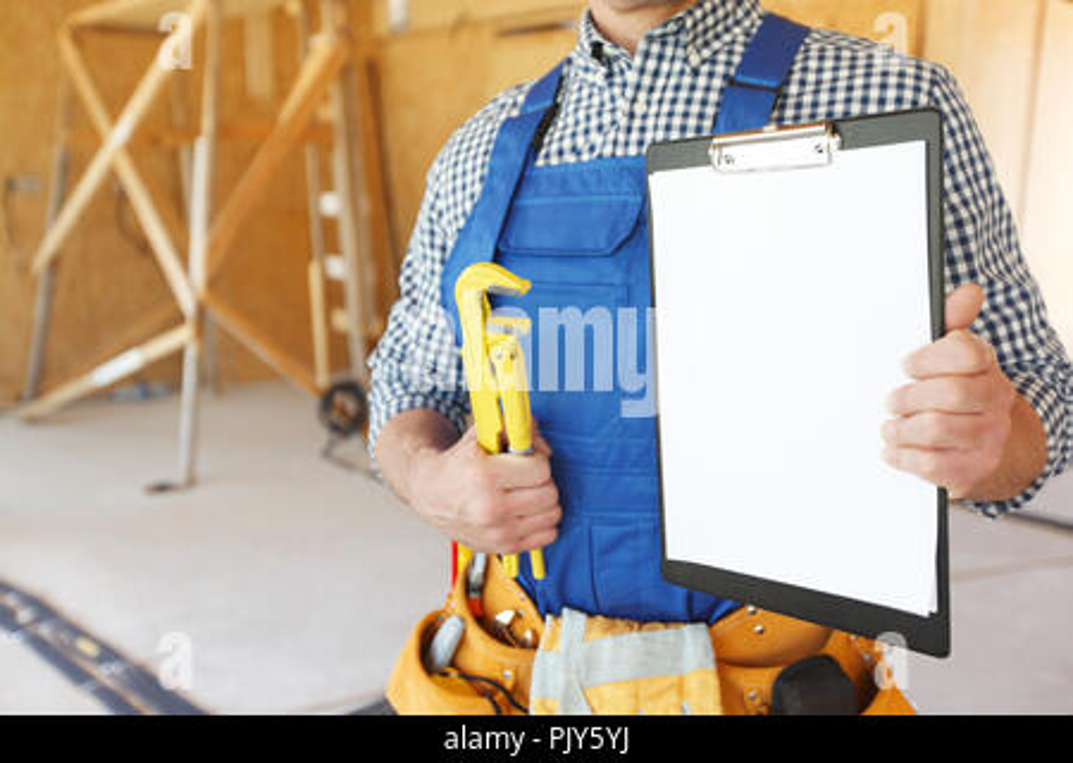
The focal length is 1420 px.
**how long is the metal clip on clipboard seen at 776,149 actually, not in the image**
~3.2 inches.

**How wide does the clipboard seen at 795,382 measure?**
~7.4 inches.

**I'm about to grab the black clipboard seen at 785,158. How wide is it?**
~7.3 inches.

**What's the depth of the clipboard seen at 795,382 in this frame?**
~36.0 inches.

